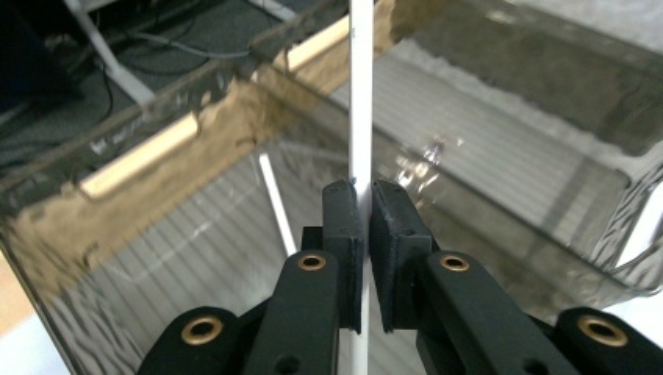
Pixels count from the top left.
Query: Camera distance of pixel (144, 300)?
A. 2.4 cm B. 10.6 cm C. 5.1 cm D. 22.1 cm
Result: D.
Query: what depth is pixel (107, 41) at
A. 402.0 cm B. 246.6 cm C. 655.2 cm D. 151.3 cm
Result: D.
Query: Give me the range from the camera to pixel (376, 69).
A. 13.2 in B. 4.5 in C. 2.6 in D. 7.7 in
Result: A.
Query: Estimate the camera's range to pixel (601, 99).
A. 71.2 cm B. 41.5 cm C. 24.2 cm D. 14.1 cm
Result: C.
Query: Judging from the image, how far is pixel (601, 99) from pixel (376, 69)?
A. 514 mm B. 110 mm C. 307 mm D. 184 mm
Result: D.
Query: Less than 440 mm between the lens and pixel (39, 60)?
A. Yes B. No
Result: B.
